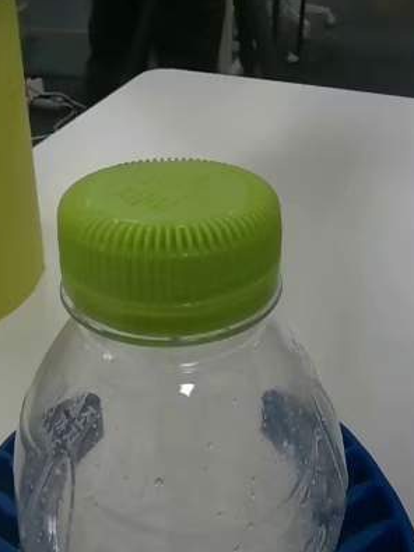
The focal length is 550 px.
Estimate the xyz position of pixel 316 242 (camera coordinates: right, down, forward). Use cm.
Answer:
(9.8, -3.1, 49.6)

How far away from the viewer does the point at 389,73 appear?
3.01 metres

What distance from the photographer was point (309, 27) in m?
3.70

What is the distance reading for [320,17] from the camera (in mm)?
3647

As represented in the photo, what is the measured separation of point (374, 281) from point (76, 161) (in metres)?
0.36

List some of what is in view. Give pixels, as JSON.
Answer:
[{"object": "bottle", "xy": [181, 464]}]

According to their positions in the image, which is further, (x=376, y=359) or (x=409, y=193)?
(x=409, y=193)

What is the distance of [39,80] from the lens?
2.76 meters

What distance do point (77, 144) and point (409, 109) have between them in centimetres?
43.2

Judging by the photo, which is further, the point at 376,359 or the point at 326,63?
the point at 326,63

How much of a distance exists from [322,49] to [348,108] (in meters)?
2.92

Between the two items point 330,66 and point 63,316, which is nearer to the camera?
point 63,316

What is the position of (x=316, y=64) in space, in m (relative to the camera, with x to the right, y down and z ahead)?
(0.639, -1.232, 3.153)

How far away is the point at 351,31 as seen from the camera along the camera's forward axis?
364.2 cm

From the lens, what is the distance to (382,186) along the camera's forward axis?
0.57m

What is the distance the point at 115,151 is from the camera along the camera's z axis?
0.64 metres

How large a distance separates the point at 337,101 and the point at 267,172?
0.23 m

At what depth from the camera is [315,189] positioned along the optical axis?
56.9 cm
